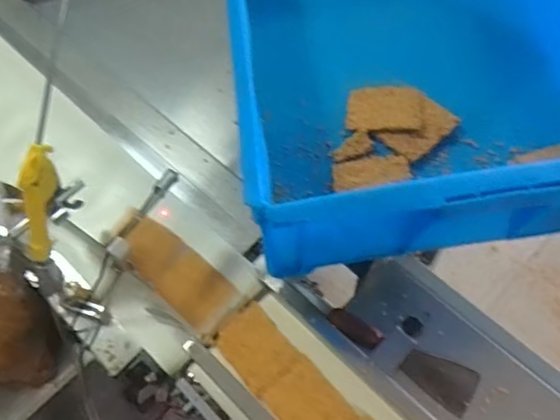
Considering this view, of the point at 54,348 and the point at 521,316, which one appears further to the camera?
the point at 521,316

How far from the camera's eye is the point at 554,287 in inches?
55.47

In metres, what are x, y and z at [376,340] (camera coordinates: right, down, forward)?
(0.110, 0.148, 0.620)

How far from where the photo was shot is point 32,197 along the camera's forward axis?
1.965 feet

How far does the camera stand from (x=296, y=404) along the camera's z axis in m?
0.602

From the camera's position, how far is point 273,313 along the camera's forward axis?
25.79 inches

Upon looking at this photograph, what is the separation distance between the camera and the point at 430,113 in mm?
660

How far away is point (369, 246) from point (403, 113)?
0.192 meters

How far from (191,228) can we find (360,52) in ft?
1.110

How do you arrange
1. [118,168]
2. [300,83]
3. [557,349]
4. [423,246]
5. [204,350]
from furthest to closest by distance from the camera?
[557,349], [118,168], [300,83], [204,350], [423,246]

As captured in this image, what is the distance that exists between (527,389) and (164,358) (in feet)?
1.347

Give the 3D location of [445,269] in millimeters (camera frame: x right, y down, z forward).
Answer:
(439, 157, 1443)

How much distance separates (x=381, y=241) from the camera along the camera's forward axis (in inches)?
21.80

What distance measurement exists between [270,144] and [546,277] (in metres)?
1.074

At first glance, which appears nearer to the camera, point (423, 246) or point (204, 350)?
point (423, 246)

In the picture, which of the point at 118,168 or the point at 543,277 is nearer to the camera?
the point at 118,168

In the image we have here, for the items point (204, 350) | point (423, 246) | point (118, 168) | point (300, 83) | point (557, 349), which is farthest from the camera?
point (557, 349)

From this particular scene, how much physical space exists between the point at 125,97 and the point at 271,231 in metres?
0.447

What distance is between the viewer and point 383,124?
0.658 meters

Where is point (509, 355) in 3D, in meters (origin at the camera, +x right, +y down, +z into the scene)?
(0.258, 0.164, 0.613)

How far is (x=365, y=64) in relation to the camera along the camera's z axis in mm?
751

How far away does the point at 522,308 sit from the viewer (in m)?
1.387

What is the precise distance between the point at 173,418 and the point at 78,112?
612 mm
